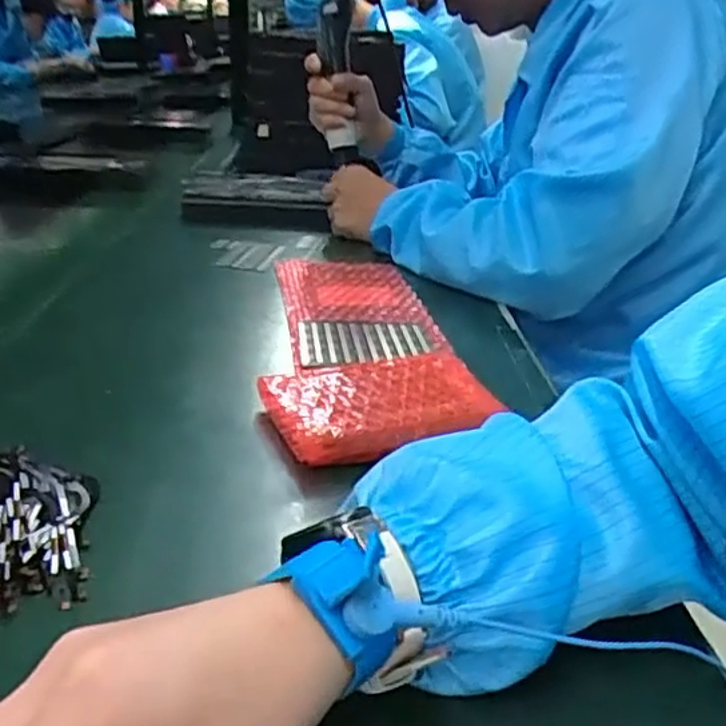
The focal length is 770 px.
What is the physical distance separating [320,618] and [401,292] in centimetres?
47.8

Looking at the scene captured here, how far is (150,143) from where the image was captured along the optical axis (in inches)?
62.09

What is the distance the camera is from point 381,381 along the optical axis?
1.549 feet

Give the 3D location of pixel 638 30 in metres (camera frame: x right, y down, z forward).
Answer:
(0.229, -0.277, 0.640)

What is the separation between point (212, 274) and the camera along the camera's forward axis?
2.342 feet

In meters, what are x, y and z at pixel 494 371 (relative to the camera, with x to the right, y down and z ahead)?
(0.118, 0.008, 0.690)

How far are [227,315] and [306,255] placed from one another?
0.230 metres

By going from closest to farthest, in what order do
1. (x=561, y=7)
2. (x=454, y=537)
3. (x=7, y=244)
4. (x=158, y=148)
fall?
(x=454, y=537) < (x=561, y=7) < (x=7, y=244) < (x=158, y=148)

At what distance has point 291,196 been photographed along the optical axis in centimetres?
95.9

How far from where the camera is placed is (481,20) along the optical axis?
0.760m

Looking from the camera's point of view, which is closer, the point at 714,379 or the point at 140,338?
the point at 714,379

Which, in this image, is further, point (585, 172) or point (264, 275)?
point (264, 275)

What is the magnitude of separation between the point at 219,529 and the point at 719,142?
22.56 inches

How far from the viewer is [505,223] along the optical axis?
66.5 centimetres

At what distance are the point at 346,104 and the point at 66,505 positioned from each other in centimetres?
65.3

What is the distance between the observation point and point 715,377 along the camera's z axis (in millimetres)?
272

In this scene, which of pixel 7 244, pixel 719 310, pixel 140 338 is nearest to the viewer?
pixel 719 310

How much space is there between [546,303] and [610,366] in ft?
0.497

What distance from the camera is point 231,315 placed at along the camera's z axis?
620 mm

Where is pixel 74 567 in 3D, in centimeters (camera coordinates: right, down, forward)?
(-12.2, 8.7, 32.6)

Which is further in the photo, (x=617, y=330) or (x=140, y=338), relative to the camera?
(x=617, y=330)

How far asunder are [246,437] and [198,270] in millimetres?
312

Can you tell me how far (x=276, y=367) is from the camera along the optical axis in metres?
0.540
